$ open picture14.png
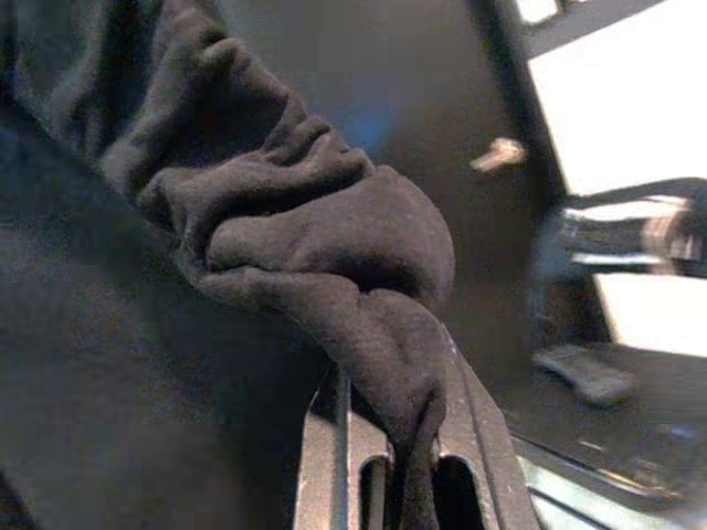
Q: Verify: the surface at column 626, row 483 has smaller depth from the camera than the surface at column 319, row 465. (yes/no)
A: no
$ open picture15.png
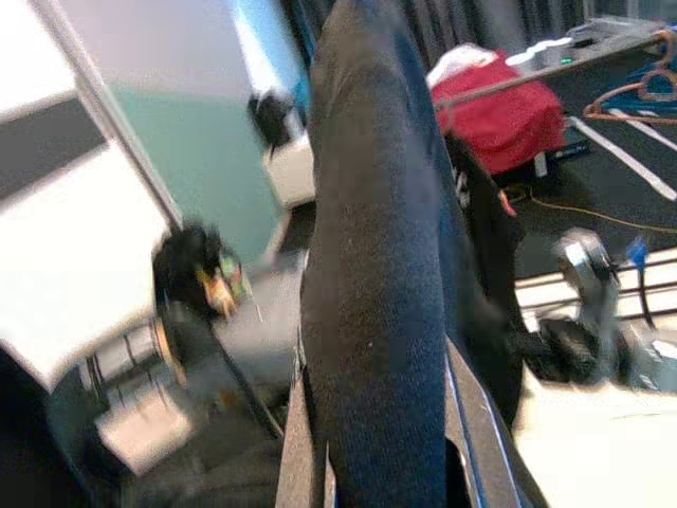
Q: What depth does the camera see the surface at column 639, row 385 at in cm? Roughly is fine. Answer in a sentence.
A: The distance from the camera to the surface at column 639, row 385 comes out to 41 cm.
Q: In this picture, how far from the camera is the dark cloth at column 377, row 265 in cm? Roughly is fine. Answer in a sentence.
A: Judging by eye, the dark cloth at column 377, row 265 is 8 cm from the camera.
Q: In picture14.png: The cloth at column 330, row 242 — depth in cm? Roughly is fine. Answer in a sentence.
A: The cloth at column 330, row 242 has a depth from the camera of 9 cm.
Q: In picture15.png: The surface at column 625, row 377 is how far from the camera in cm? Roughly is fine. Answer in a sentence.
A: Measured from the camera, the surface at column 625, row 377 is 41 cm away.
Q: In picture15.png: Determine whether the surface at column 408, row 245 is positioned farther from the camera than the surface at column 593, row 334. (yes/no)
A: no
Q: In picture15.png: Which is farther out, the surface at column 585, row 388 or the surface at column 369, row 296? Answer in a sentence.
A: Between the surface at column 585, row 388 and the surface at column 369, row 296, the greater distance from the camera belongs to the surface at column 585, row 388.
